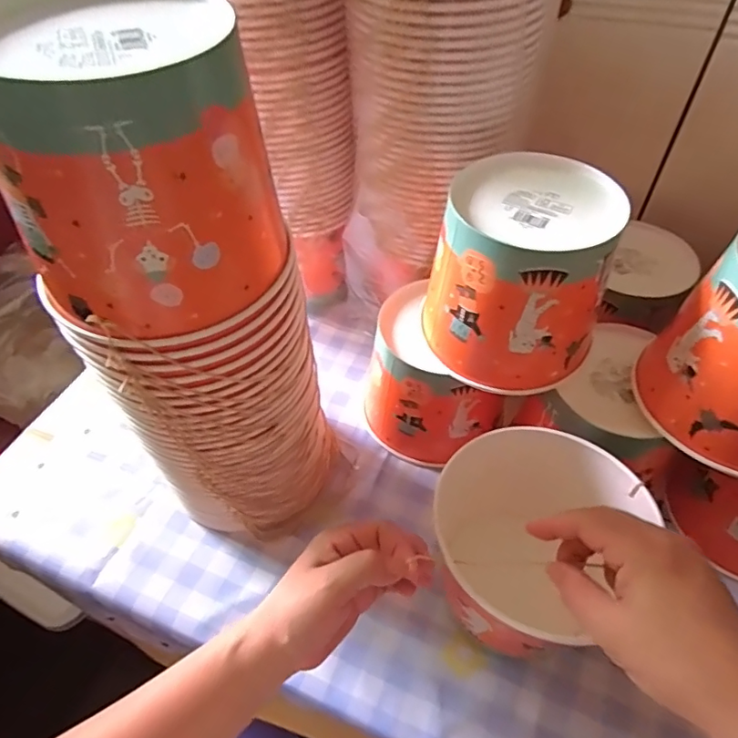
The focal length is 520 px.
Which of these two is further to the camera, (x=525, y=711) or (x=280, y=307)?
(x=525, y=711)

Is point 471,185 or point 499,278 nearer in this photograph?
point 499,278

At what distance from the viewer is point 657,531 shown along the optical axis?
257 millimetres

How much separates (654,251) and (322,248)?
0.37 m

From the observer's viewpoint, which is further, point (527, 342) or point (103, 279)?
point (527, 342)

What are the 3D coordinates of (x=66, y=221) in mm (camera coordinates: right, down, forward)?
(-145, -70, 253)

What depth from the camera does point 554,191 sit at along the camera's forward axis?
0.42 m

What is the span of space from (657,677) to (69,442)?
0.59m

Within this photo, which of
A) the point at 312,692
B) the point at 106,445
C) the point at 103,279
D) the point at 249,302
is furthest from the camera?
the point at 106,445

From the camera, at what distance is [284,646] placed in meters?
0.31

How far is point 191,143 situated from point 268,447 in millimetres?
239

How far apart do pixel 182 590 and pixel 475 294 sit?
1.226 ft

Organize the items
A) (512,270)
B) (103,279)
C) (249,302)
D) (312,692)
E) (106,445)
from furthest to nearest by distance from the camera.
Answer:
1. (106,445)
2. (312,692)
3. (512,270)
4. (249,302)
5. (103,279)

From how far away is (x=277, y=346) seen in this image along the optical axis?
0.37 meters

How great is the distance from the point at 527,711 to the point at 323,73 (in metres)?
0.58

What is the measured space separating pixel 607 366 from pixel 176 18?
16.55 inches

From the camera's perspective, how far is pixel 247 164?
28.3 cm

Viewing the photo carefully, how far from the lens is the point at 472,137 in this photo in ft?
1.52

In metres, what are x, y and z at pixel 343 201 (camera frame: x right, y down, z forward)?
(-0.030, -0.188, 0.600)

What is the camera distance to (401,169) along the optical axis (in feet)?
1.64

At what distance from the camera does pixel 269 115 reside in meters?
0.49

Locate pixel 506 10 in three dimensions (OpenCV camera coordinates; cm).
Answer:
(9.9, -26.0, 39.2)

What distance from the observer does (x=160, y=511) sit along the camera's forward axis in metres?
0.52
